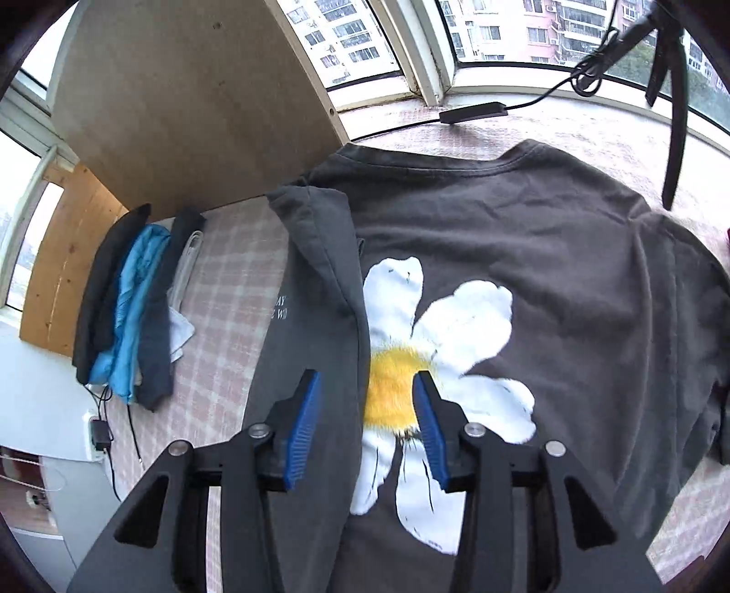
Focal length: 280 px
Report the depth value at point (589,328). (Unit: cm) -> 13.6
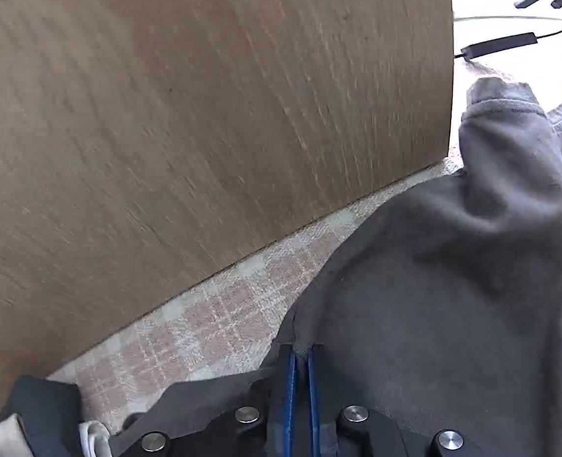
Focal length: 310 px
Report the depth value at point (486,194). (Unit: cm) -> 12.2
